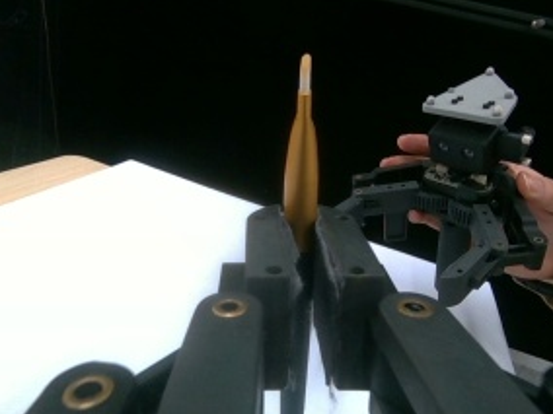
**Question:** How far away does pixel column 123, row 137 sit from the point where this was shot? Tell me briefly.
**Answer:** About 134.1 centimetres from the camera.

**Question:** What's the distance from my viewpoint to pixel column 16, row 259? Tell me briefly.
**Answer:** 33.9 centimetres.

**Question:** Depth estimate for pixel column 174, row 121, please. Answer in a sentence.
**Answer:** The camera is 126.8 centimetres from pixel column 174, row 121.

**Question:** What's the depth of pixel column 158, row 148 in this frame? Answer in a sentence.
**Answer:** The depth is 131.2 centimetres.

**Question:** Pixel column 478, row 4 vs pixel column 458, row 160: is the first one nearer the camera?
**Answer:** no

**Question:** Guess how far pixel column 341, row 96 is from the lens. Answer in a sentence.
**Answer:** The camera is 110.3 centimetres from pixel column 341, row 96.

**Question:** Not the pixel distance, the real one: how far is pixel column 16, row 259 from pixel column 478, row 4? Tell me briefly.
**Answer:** Just about 103.9 centimetres.

